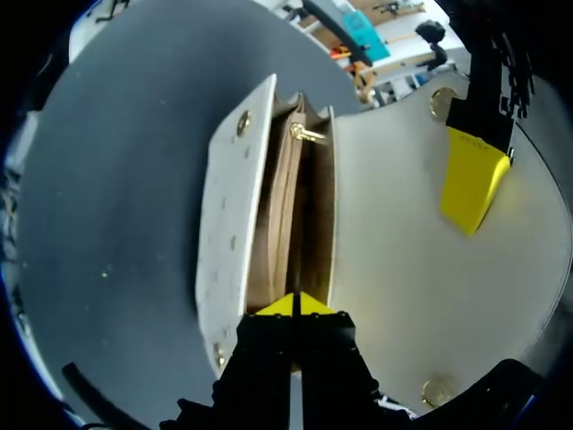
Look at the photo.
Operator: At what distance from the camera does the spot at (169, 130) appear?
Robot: about 0.156 meters
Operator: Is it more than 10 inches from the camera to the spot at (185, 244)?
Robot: nope
